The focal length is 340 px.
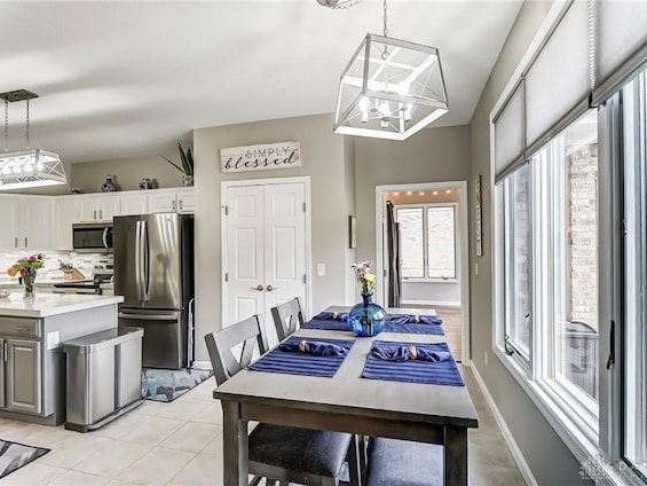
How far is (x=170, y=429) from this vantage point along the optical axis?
103 inches

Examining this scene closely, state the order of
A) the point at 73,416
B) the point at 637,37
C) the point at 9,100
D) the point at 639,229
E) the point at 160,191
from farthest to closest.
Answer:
the point at 160,191 → the point at 9,100 → the point at 73,416 → the point at 639,229 → the point at 637,37

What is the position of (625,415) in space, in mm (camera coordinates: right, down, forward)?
(960, 546, 1028)

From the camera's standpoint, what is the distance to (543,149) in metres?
1.64

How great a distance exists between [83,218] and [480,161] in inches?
211

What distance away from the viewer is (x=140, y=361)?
308 cm

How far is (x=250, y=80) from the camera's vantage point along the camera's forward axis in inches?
112

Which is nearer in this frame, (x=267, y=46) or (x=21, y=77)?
(x=267, y=46)

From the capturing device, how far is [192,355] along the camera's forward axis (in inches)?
159

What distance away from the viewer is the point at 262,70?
105 inches

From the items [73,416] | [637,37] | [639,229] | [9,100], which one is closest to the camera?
[637,37]

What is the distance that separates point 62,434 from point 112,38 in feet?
9.18

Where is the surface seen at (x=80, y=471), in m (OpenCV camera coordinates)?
(-1.46, 1.38, 2.13)

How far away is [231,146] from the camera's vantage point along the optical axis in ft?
12.8

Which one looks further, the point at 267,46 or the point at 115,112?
the point at 115,112

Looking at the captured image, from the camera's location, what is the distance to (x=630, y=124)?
102 centimetres

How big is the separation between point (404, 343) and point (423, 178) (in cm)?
265

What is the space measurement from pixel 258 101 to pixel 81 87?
1.45m

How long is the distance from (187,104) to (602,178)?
338 cm

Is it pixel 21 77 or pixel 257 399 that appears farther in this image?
pixel 21 77

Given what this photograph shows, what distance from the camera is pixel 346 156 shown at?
3.69m

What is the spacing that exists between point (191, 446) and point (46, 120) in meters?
3.60

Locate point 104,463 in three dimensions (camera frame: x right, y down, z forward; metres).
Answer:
(-1.37, 1.39, 2.21)
